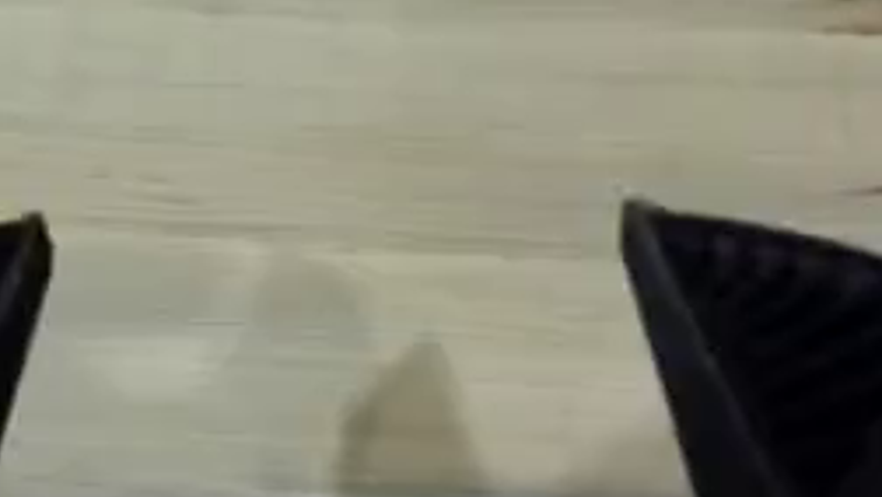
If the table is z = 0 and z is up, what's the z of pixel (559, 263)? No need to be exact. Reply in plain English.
It's 0.00m up.
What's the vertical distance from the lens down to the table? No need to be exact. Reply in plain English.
The camera is at 0.48m.
